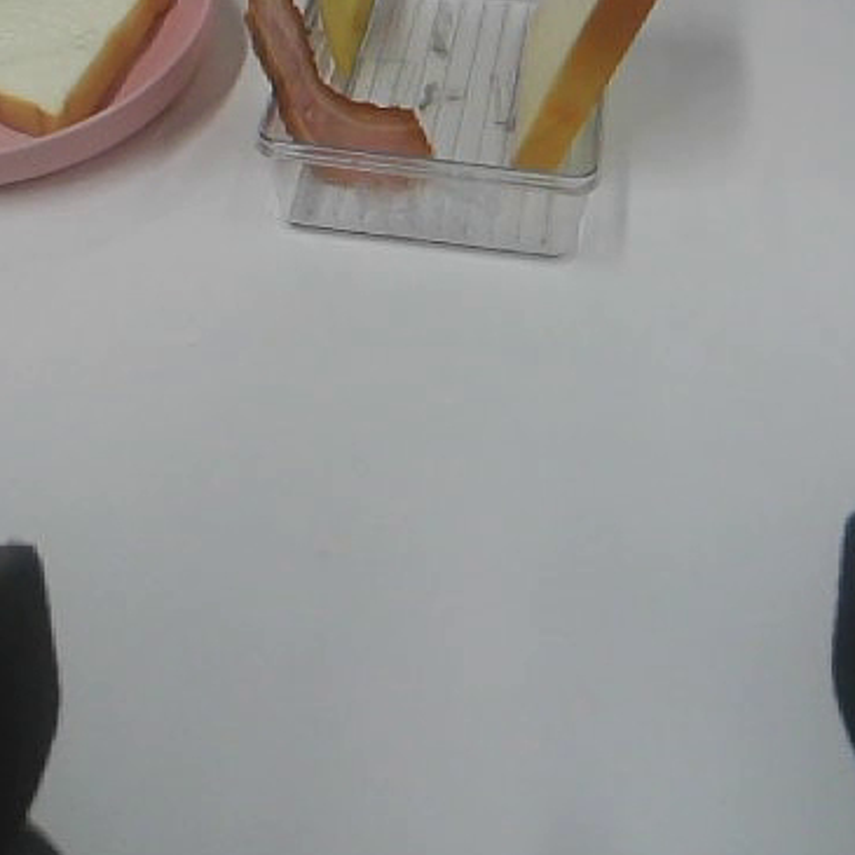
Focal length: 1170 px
Question: whats the distance to the bacon seen at <324, 118> from the gripper fingers
Report lengths in mm. Digits only.
Answer: 364

